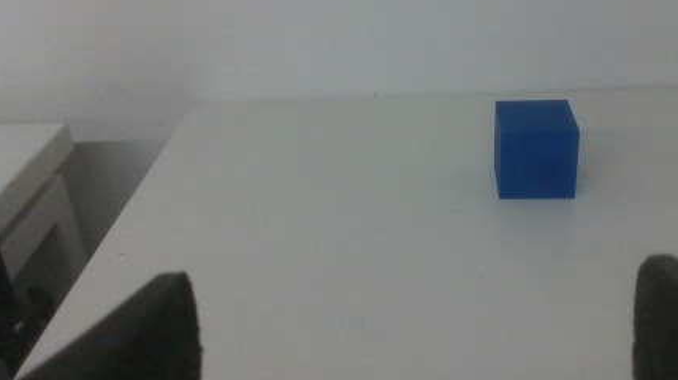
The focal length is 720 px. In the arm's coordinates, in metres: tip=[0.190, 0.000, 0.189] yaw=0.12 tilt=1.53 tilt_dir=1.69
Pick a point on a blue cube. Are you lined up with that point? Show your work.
Blue cube: pixel (537, 148)
Where the gripper would land, going straight down: below the picture
Offset right in the picture ≈ 0.080 m
Offset up in the picture ≈ 0.322 m
Picture right, in the arm's axes = (cos(yaw), sin(yaw)) = (cos(0.12), sin(0.12)) = (0.993, 0.120)
Picture up, in the arm's axes = (-sin(yaw), cos(yaw)) = (-0.120, 0.993)
Move = offset right × picture right + offset up × picture up = 0.080 × (0.993, 0.120) + 0.322 × (-0.120, 0.993) = (0.041, 0.329) m
New position = tip + move = (0.190, 0.000) + (0.041, 0.329) = (0.231, 0.329) m
Length of the move = √(0.041² + 0.329²) = 0.332 m
Lined up (within 0.02 m)? 0.332 ≥ 0.02, so no
